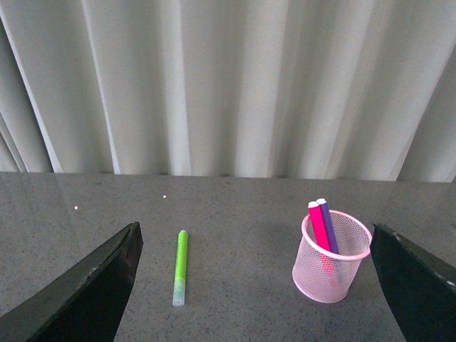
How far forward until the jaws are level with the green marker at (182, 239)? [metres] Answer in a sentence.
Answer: Measured along the approach axis, the fingertips are short of the green marker at (182, 239) by 0.275 metres.
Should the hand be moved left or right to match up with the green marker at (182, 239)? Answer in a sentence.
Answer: Aligning the TCP with the green marker at (182, 239) requires a shift to the left.
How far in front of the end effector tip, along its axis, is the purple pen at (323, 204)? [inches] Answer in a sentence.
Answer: In the pointing direction, the distance still to close between the jaws and the purple pen at (323, 204) is 9.0 inches.
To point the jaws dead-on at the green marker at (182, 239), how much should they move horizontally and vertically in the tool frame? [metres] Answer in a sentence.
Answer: The alignment correction needed for the green marker at (182, 239) in the end effector's frame is 0.083 metres left and 0.255 metres down.
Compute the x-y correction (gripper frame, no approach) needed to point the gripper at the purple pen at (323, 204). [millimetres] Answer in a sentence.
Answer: In the gripper's frame, pointing the fingers straight at the purple pen at (323, 204) calls for a shift of 119 millimetres right and 153 millimetres down.
